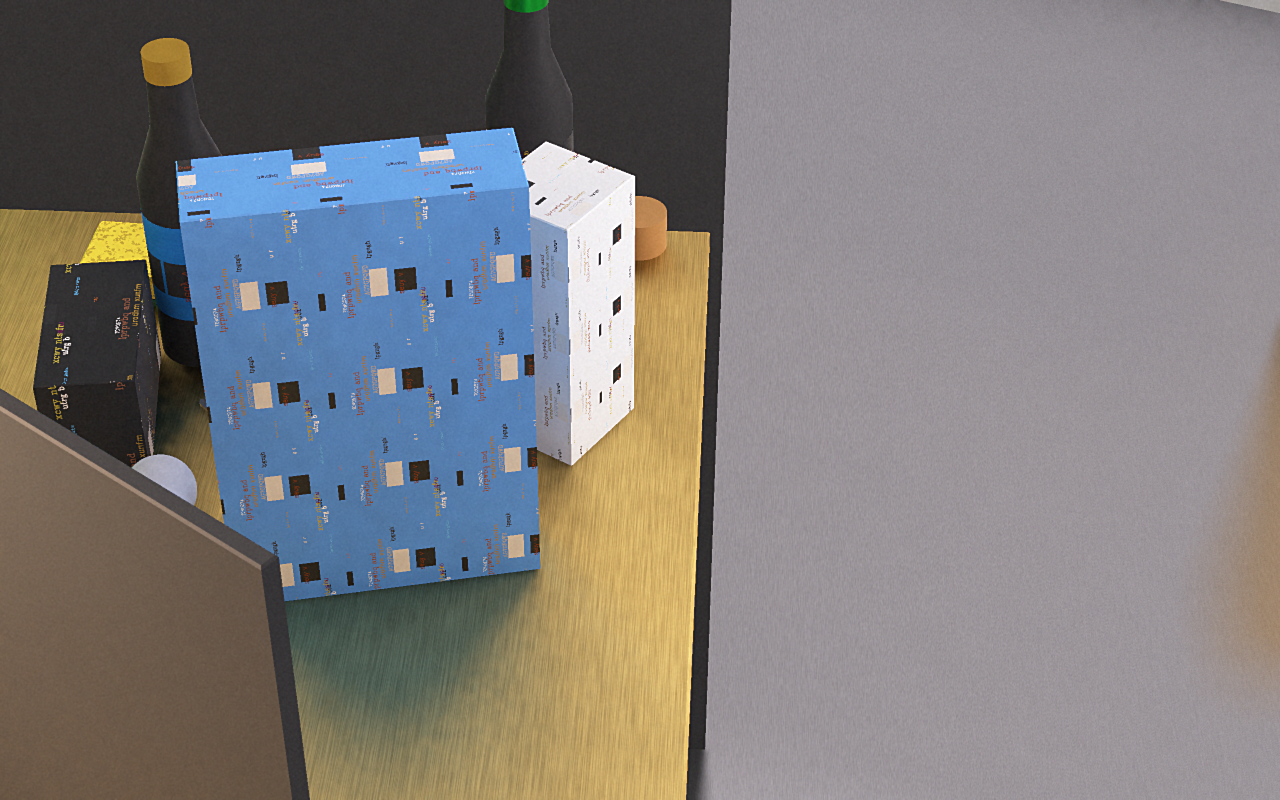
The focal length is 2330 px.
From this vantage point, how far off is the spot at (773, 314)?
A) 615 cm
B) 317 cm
B

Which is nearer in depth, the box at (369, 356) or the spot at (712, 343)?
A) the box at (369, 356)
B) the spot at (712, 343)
A

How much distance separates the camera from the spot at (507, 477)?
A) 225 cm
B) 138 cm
B

